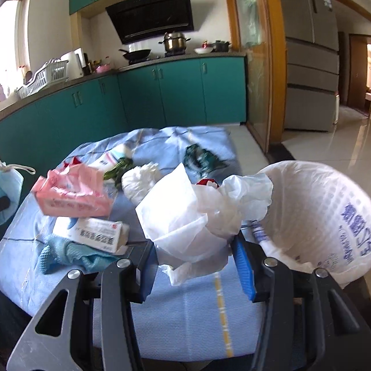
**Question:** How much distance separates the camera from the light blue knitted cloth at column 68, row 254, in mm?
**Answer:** Approximately 179 millimetres.

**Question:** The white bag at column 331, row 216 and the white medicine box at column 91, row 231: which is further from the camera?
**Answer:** The more distant is the white bag.

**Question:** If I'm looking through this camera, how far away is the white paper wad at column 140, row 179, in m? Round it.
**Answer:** Approximately 0.27 metres.

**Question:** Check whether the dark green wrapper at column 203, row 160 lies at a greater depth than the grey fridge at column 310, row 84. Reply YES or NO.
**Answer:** NO.

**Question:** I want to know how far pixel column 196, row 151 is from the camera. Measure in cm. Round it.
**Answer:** Roughly 31 centimetres.

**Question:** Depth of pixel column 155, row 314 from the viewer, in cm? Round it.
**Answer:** I'd estimate 15 centimetres.

